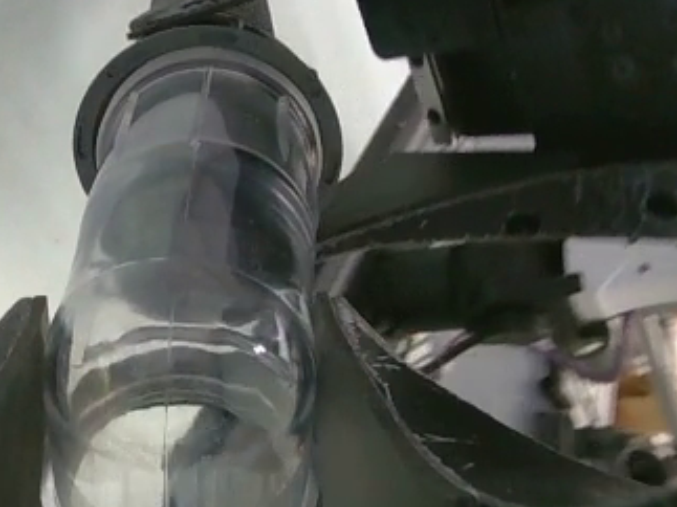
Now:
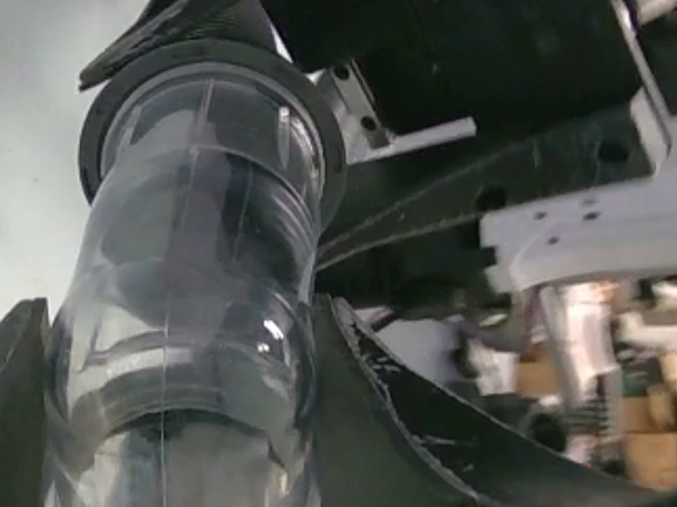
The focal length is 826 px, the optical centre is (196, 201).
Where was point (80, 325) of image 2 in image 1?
moved
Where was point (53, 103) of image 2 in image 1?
hidden
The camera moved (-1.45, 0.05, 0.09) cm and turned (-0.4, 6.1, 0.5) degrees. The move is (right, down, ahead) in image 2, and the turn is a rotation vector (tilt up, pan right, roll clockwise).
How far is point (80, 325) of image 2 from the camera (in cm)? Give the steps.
Same point in image 1: it moved, so can't triangulate
Estimated depth: about 12.7 cm
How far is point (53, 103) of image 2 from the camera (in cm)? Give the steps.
Same point in image 1: hidden, so can't triangulate
Estimated depth: about 42.6 cm
